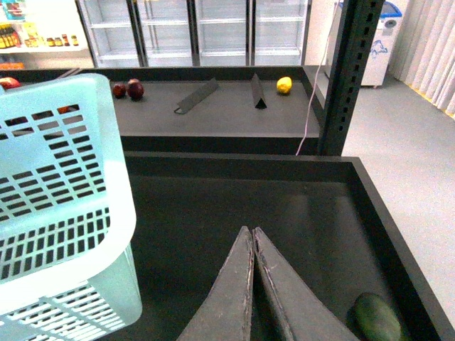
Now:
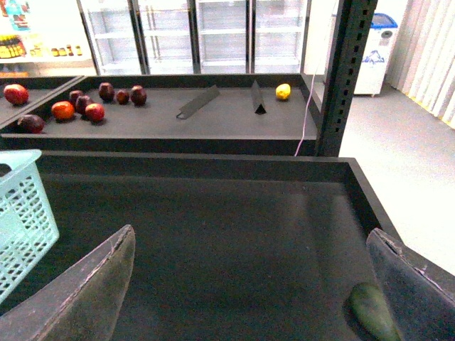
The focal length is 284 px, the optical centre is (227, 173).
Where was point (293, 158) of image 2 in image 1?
[295, 158]
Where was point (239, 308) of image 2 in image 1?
hidden
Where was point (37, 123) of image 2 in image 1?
hidden
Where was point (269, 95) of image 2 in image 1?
[270, 89]
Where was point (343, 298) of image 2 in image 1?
[347, 308]
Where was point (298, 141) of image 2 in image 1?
[301, 138]
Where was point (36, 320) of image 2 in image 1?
on the gripper
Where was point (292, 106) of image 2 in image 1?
[294, 100]
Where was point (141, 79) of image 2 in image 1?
[137, 71]
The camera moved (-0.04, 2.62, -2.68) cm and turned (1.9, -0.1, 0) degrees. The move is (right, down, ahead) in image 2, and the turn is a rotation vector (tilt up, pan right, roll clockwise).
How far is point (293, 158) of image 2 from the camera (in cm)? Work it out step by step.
In image 1: (295, 158)
Lens distortion: small
With the camera's turn undone = (295, 158) rotated by (-1.9, 0.1, 0) degrees = (295, 167)
Shift in y = 167 - 158 = 9 px, too small to triangulate
Estimated depth ≈ 79.5 cm
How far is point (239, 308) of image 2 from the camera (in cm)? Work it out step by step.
In image 1: hidden, so can't triangulate
Estimated depth ≈ 49.5 cm
